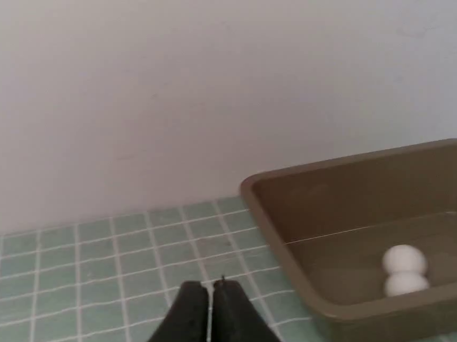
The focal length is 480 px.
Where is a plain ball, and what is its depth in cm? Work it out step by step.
Location: (404, 259)
Edges: (404, 272), (405, 244)
Apparent size = sqrt((405 - 404)^2 + (272 - 244)^2) = 28 px
Real size ≈ 3.0 cm
Depth = focal length * real size / apparent size = 480 * 3.0 / 28 = 51.4 cm
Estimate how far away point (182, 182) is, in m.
0.648
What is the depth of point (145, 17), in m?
0.521
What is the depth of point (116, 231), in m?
0.618
